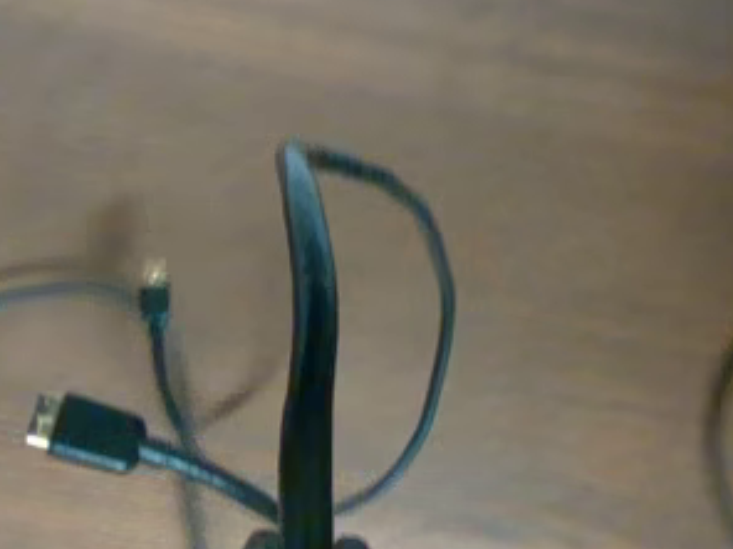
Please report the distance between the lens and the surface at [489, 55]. 22 in
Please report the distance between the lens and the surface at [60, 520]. 17 in
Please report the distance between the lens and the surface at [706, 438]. 21 in
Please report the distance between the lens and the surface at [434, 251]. 20 in
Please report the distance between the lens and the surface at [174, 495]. 17 in
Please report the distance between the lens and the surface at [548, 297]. 21 in
